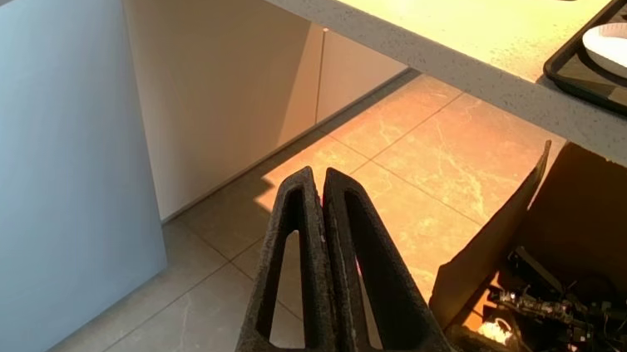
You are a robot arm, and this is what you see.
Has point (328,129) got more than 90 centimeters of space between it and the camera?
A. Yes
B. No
A. Yes
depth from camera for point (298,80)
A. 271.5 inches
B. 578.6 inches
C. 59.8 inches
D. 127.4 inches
C. 59.8 inches
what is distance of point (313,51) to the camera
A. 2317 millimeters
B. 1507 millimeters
B. 1507 millimeters
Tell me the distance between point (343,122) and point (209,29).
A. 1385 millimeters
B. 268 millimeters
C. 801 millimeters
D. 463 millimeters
C. 801 millimeters
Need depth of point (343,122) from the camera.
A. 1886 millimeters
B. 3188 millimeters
A. 1886 millimeters
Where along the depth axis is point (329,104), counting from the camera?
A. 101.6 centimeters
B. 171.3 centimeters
B. 171.3 centimeters
